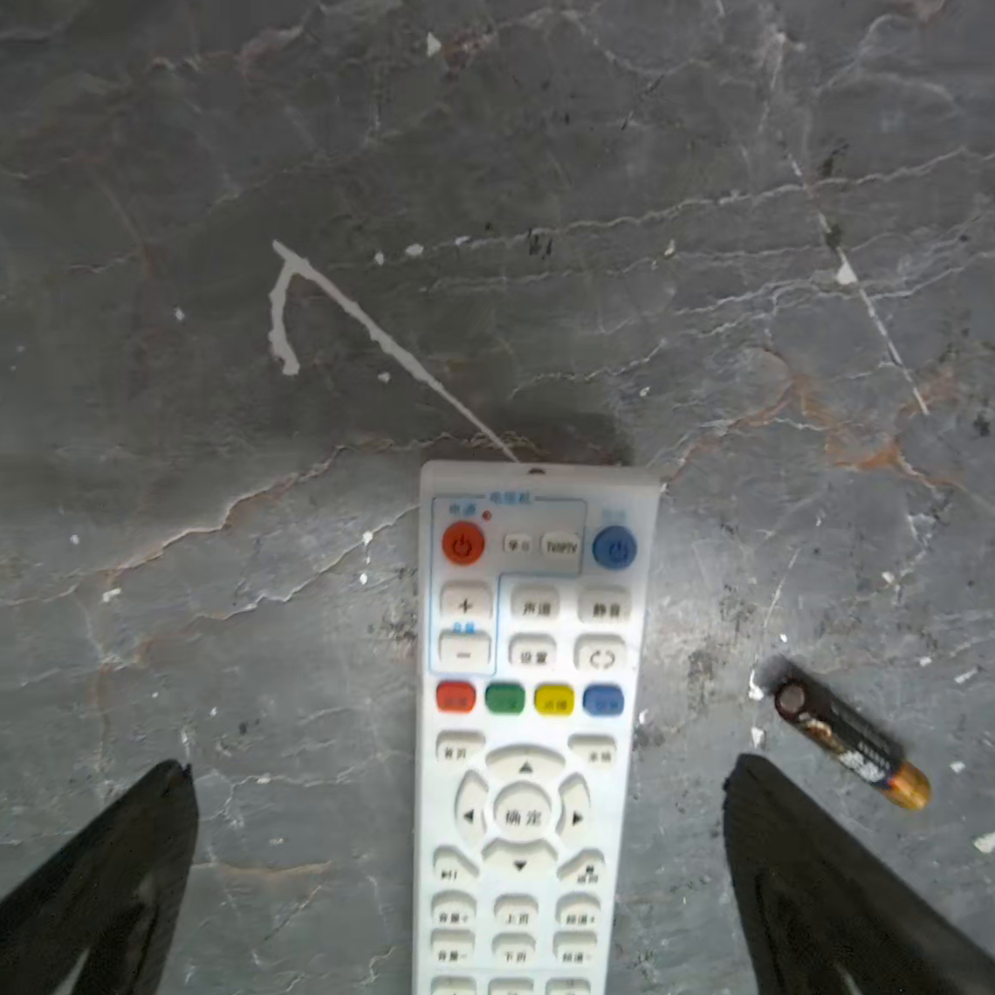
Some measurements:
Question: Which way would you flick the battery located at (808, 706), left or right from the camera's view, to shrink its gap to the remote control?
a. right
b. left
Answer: b

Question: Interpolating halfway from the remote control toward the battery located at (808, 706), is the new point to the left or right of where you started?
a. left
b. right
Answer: b

